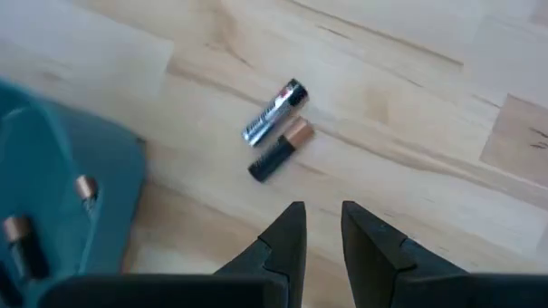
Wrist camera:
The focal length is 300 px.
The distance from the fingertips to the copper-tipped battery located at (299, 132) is 9cm.
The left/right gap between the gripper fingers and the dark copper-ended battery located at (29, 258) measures 20cm to the left.
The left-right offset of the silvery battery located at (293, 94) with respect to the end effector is 1cm to the left.
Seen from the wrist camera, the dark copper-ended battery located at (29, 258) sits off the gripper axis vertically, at 8cm down.
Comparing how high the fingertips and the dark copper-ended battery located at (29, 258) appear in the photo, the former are higher.
